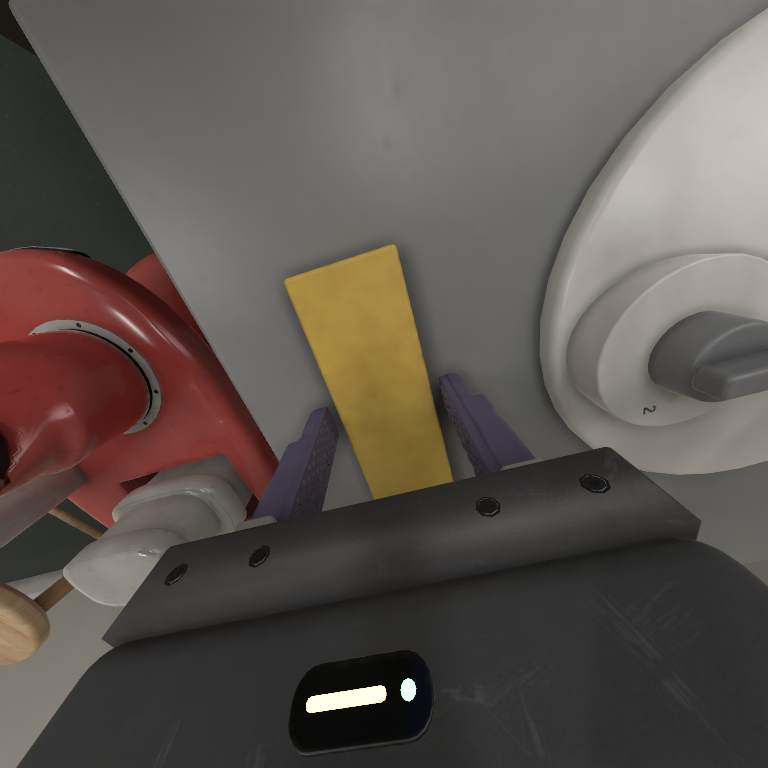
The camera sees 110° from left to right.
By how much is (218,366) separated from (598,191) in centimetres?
44.3

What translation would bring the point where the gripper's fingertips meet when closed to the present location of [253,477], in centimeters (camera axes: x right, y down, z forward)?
(-21.6, 14.1, 29.0)

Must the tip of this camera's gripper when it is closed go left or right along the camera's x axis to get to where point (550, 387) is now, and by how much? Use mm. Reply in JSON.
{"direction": "right", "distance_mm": 86}

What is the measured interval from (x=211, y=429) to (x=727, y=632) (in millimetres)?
475

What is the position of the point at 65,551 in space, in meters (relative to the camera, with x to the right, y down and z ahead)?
(-1.280, 0.673, 1.081)

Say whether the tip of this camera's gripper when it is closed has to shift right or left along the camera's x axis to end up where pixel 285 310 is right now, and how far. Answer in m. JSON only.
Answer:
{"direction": "left", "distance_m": 0.050}

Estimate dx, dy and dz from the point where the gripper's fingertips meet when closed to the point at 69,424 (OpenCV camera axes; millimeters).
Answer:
(-321, 28, 121)

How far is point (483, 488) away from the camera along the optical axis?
0.058 m

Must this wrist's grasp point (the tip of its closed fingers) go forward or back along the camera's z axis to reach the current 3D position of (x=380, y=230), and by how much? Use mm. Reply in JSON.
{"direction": "back", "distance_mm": 34}

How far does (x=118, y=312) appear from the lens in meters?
0.329

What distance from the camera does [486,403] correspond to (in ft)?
0.356

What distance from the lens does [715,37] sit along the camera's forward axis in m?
0.096

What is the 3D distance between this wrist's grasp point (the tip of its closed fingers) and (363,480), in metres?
0.059

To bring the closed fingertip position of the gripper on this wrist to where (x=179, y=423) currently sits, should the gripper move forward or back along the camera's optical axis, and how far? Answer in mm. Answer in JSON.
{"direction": "forward", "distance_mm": 242}

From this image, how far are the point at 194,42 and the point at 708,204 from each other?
191mm

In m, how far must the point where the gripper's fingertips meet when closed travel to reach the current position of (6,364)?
0.382

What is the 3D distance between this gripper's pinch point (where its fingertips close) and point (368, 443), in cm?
2.3

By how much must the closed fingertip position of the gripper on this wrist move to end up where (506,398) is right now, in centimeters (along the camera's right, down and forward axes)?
(6.9, -0.4, 0.2)

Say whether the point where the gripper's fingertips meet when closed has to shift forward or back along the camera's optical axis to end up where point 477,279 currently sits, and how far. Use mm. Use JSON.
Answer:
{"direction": "back", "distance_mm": 25}

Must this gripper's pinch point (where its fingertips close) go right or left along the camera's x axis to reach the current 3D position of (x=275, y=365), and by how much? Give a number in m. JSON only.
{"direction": "left", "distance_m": 0.059}
